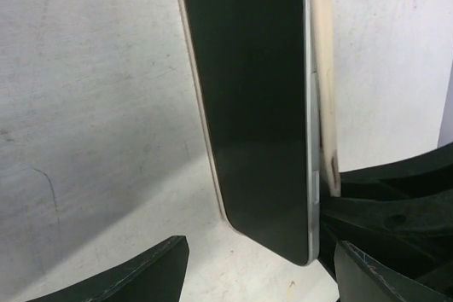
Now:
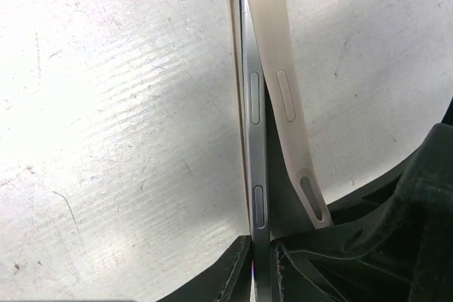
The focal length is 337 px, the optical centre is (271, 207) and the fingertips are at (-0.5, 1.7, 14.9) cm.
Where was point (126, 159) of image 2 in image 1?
[131, 133]
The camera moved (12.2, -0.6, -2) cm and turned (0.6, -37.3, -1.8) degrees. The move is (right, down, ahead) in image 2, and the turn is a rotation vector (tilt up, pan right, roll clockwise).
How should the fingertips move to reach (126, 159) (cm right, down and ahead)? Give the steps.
In image 1: (131, 133)
Lens distortion: small
Corrected for the turn = (131, 133) rotated by (-0.6, 37.3, 1.8) degrees = (362, 139)
Parallax in x = 362 − 126 = 236 px
Pixels from centre = 362 − 271 = 91 px
Depth = (focal length × move right − pixels from centre × move ahead) ÷ parallax = (337 × 12.2 − 91 × (-2)) ÷ 236 = (4111.4 − (-182)) ÷ 236 = 4293.4 ÷ 236 = 18.2 cm
Right of the camera = (x − centre x) × depth ÷ focal length = (126 − 271) × 18.2 ÷ 337 = -7.8 cm
Down from the camera = (y − centre y) × depth ÷ focal length = (159 − 207) × 18.2 ÷ 337 = -2.6 cm
Offset = (right, down, depth) − fingertips = (-7.8, -2.6, 18.2) − (-0.5, 1.7, 14.9) = (-7.3, -4.3, 3.3) cm
Between the fingers? no
